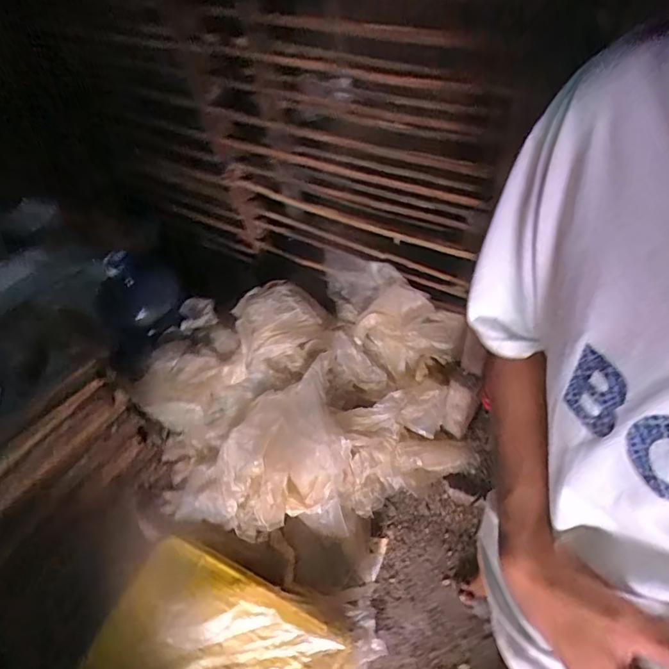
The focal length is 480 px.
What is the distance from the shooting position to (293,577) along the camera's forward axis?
131.2 centimetres

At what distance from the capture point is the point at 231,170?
58.47 inches

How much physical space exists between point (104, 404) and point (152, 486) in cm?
36.3

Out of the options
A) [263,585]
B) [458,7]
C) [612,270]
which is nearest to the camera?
[612,270]

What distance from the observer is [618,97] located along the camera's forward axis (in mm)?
237

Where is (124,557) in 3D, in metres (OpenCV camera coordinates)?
(-0.591, 0.627, 1.339)

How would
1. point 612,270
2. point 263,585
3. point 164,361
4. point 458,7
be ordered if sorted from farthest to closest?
point 164,361 → point 263,585 → point 458,7 → point 612,270

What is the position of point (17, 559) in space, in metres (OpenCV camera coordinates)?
(-0.795, 0.565, 1.193)

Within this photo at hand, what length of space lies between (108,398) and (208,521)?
48.4cm

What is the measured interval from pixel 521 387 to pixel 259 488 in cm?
100.4

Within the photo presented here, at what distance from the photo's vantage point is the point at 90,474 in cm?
127.7

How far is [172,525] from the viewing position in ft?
4.599

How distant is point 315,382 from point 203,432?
440mm

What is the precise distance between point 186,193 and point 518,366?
161.4 centimetres

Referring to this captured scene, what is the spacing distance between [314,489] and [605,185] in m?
1.169

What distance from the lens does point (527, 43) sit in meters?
1.316

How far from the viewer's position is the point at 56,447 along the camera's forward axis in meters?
1.155

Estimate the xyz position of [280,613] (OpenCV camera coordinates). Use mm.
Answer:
(-134, 690, 1176)

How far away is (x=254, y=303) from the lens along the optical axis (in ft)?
4.589

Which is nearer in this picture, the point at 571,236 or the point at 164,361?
the point at 571,236

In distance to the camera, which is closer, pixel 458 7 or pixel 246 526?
pixel 458 7

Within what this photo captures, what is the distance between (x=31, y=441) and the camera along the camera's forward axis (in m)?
1.103
